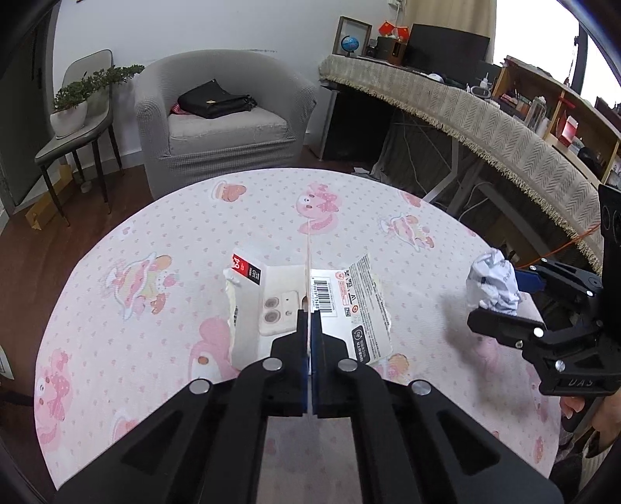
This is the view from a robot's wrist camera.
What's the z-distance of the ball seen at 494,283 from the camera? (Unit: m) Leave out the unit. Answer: 0.114
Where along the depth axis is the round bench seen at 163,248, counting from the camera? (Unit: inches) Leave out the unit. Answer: 6.4
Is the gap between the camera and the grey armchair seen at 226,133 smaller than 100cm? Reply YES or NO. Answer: YES.
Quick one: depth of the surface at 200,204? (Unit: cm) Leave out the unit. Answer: 20.2
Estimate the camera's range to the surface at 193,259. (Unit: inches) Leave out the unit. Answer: 6.4
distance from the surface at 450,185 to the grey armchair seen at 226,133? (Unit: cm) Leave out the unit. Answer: 101.9
